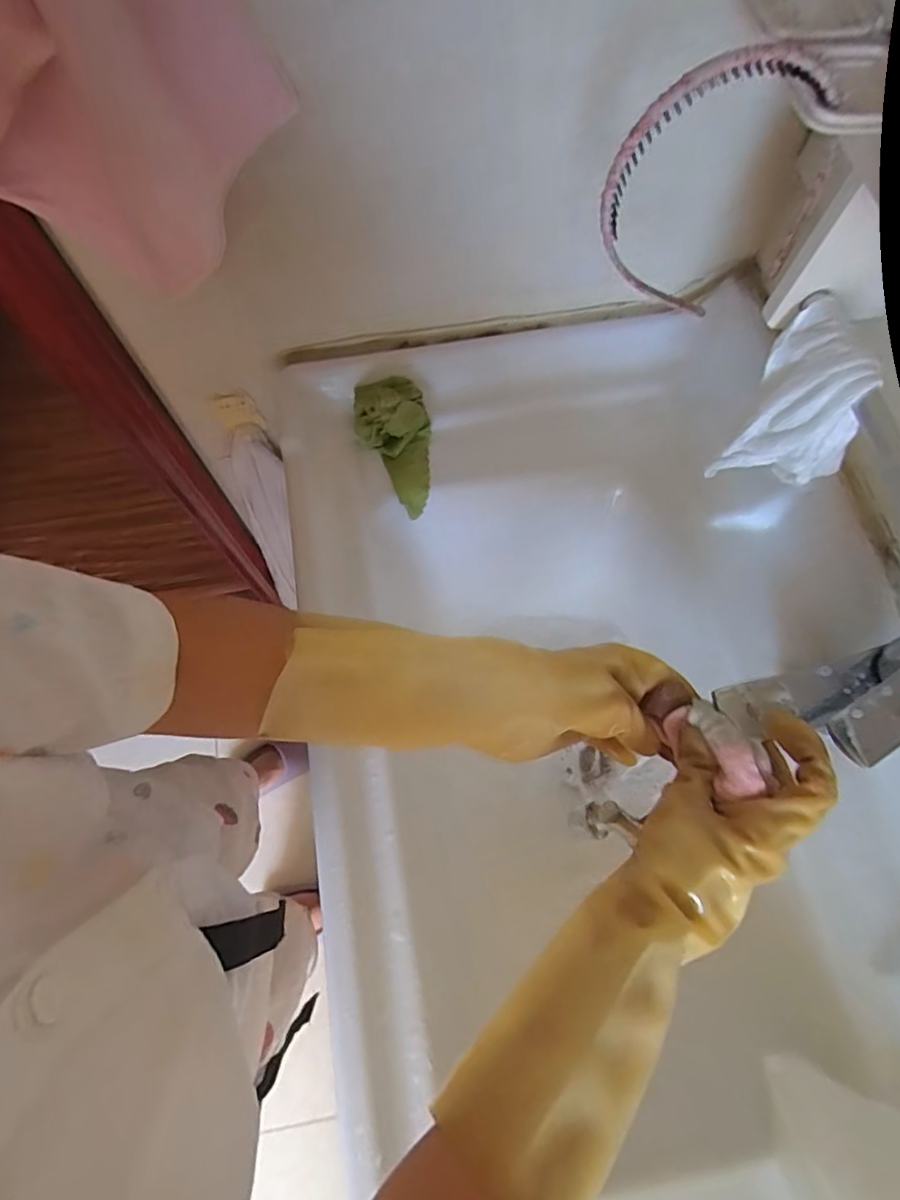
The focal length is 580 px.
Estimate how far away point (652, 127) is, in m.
0.336
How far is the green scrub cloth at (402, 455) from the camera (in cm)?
55.7
